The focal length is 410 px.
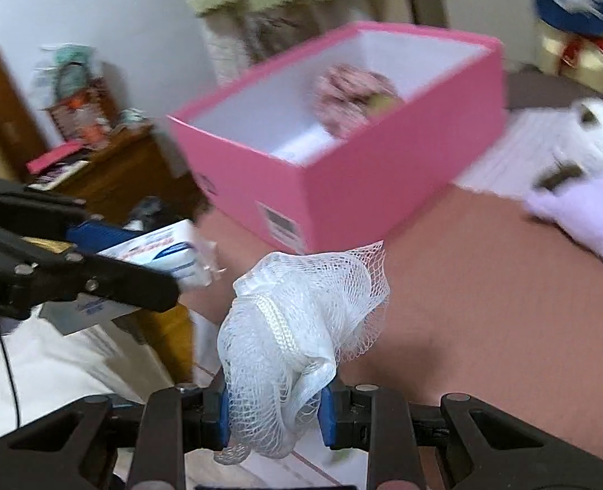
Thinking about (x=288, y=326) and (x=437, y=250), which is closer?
(x=288, y=326)

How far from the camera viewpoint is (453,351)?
0.256 m

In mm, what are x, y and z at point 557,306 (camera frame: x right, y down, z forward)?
(184, 40, 256)

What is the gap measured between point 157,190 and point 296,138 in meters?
0.942

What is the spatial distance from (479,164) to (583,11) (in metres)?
0.516

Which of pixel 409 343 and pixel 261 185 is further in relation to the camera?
pixel 261 185

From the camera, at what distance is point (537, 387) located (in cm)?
21.9

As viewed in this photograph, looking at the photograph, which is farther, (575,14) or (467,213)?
(575,14)

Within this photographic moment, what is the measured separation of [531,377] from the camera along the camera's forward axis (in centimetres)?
22.6

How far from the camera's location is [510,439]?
0.073 metres

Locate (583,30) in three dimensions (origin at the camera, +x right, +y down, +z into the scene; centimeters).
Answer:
(54.5, -42.1, 58.5)

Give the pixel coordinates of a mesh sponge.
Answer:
(297, 325)

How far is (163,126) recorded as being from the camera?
5.289 feet

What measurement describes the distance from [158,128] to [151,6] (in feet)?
1.699

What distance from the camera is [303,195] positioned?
26.5cm

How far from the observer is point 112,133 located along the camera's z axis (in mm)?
1214

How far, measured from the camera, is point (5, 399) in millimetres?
605

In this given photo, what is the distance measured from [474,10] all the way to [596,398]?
105.9cm
